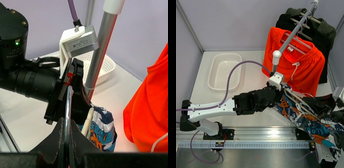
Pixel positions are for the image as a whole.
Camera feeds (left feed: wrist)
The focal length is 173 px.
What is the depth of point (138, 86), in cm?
89.8
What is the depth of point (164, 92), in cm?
47.4
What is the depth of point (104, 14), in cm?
24.2
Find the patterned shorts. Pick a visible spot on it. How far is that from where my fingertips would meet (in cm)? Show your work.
Where the fingertips would meet: at (67, 121), depth ~ 14.9 cm
Patterned shorts: at (102, 125), depth ~ 28.4 cm
Ahead = object depth - fingertip depth = 28.4 - 14.9 = 13.5 cm
Right of the fingertips ~ 5.7 cm
Down from the fingertips ~ 2.5 cm
Straight-line distance = sqrt(ahead**2 + right**2 + down**2) = sqrt(13.5**2 + 5.7**2 + 2.5**2) = 14.9 cm
